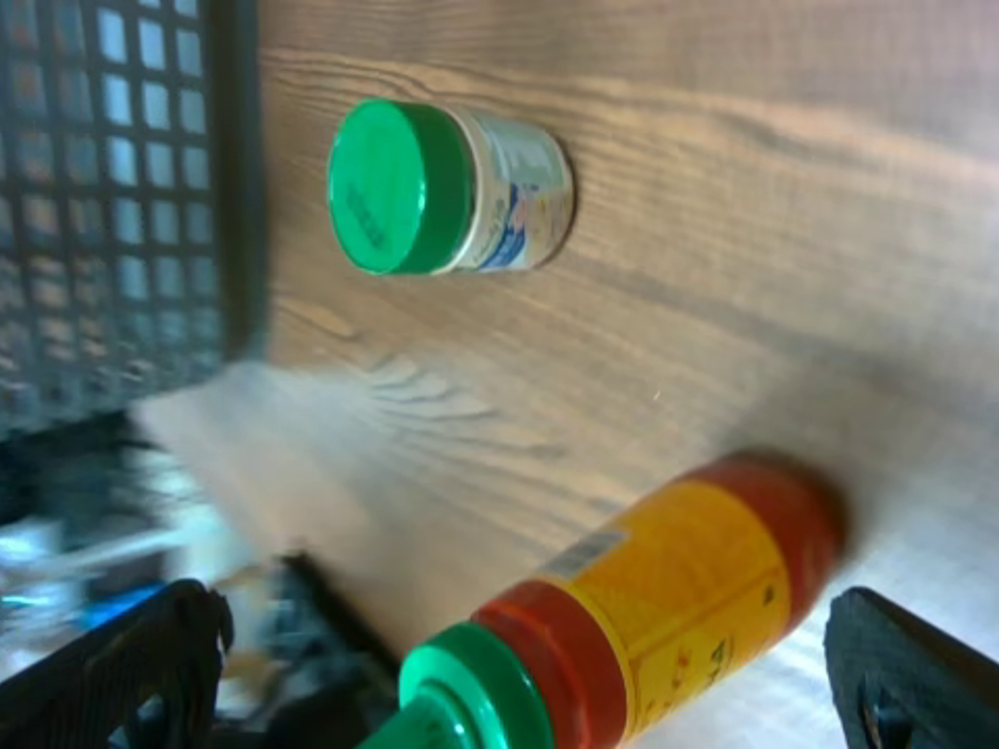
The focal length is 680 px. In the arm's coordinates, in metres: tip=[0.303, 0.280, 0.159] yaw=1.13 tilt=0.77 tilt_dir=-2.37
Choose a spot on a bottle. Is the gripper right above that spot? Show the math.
Bottle: at (685, 585)
Going straight down, the gripper lands at: (895, 410)
Error right in the picture ≈ -0.026 m
Error up in the picture ≈ -0.038 m
Picture right, in the arm's axes = (cos(yaw), sin(yaw)) = (cos(1.13), sin(1.13)) = (0.427, 0.904)
Picture up, in the arm's axes = (-sin(yaw), cos(yaw)) = (-0.904, 0.427)
Move = error right × picture right + error up × picture up = -0.026 × (0.427, 0.904) + (-0.038) × (-0.904, 0.427) = (0.023, -0.040) m
New position = tip + move = (0.303, 0.280) + (0.023, -0.040) = (0.326, 0.240) m
Distance to move = √(0.023² + (-0.040)²) = 0.046 m
Lined up (within 0.02 m)? 0.046 ≥ 0.02, so no
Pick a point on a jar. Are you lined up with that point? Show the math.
Jar: at (450, 175)
Going straight down, the gripper lands at: (895, 410)
Error right in the picture ≈ -0.135 m
Error up in the picture ≈ 0.077 m
Picture right, in the arm's axes = (cos(yaw), sin(yaw)) = (cos(1.13), sin(1.13)) = (0.427, 0.904)
Picture up, in the arm's axes = (-sin(yaw), cos(yaw)) = (-0.904, 0.427)
Move = error right × picture right + error up × picture up = -0.135 × (0.427, 0.904) + 0.077 × (-0.904, 0.427) = (-0.127, -0.089) m
New position = tip + move = (0.303, 0.280) + (-0.127, -0.089) = (0.176, 0.191) m
Distance to move = √((-0.127)² + (-0.089)²) = 0.155 m
Lined up (within 0.02 m)? 0.155 ≥ 0.02, so no
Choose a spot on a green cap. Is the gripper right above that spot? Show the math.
Green cap: at (400, 163)
Going straight down, the gripper lands at: (895, 410)
Error right in the picture ≈ -0.149 m
Error up in the picture ≈ 0.081 m
Picture right, in the arm's axes = (cos(yaw), sin(yaw)) = (cos(1.13), sin(1.13)) = (0.427, 0.904)
Picture up, in the arm's axes = (-sin(yaw), cos(yaw)) = (-0.904, 0.427)
Move = error right × picture right + error up × picture up = -0.149 × (0.427, 0.904) + 0.081 × (-0.904, 0.427) = (-0.137, -0.100) m
New position = tip + move = (0.303, 0.280) + (-0.137, -0.100) = (0.166, 0.180) m
Distance to move = √((-0.137)² + (-0.100)²) = 0.170 m
Lined up (within 0.02 m)? 0.170 ≥ 0.02, so no
